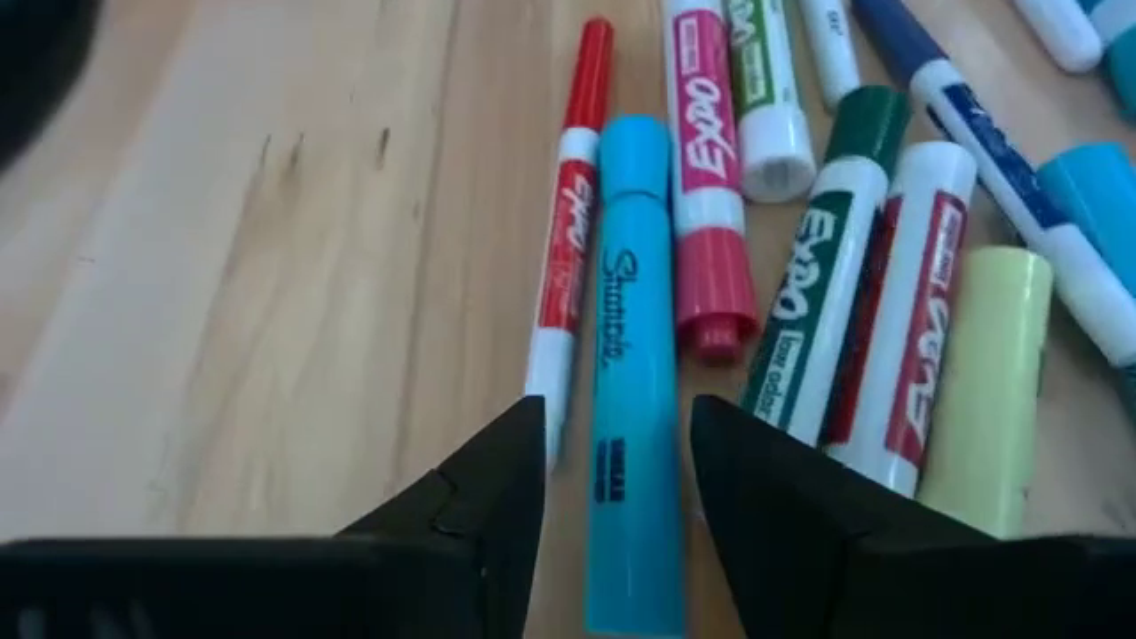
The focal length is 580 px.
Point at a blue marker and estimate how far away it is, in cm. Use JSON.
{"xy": [632, 597], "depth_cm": 9.7}
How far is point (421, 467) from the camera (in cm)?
12.6
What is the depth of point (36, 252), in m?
0.160
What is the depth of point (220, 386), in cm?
13.8
